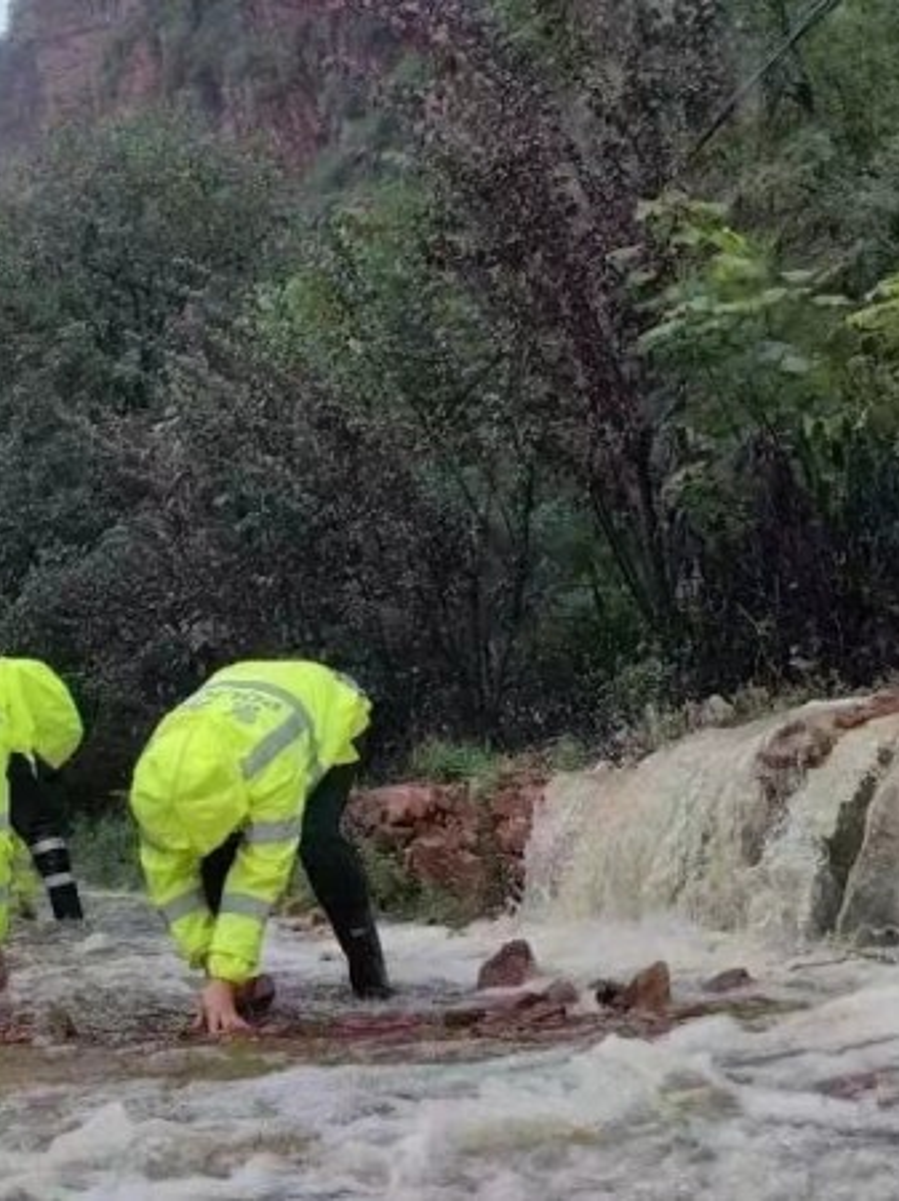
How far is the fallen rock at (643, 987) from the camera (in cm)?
574.6
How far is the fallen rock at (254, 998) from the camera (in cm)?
640.6
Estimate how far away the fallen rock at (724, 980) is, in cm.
608.2
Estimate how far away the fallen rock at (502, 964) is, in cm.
723.4
